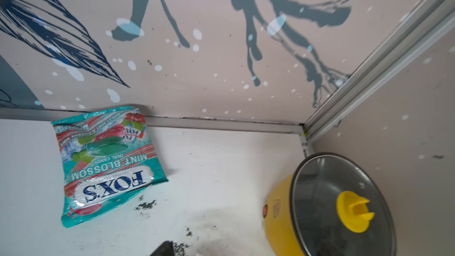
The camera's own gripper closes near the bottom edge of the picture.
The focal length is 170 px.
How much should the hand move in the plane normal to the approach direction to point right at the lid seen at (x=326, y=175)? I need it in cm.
11.6 cm to the right / 5.7 cm down
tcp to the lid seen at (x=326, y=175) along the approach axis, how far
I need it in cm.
15.2 cm
